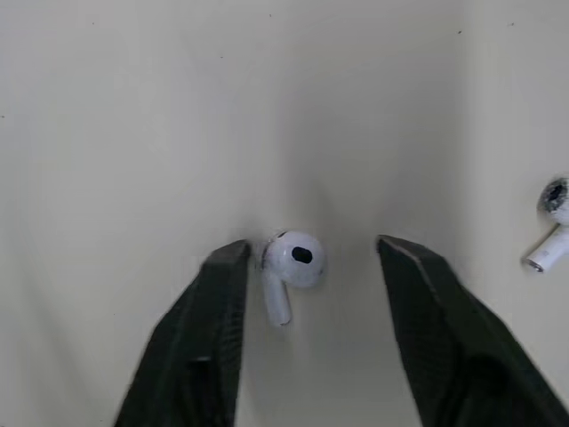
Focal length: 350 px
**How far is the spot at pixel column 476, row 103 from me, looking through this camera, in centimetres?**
About 9.8 centimetres.

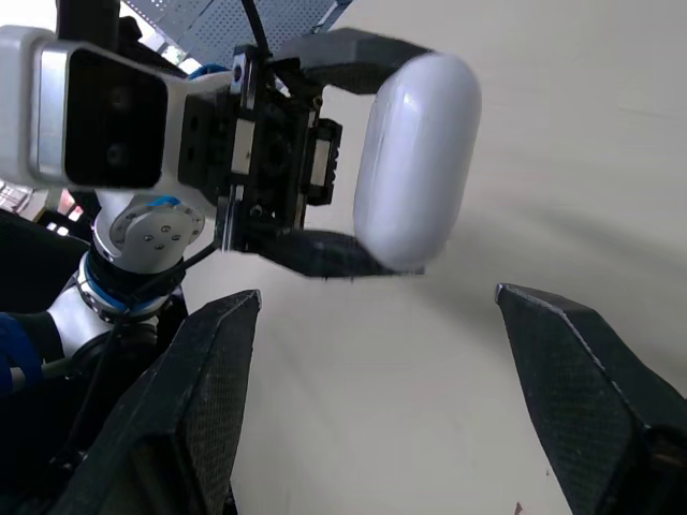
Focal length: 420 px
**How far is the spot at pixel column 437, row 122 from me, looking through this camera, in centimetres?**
About 9.1 centimetres.

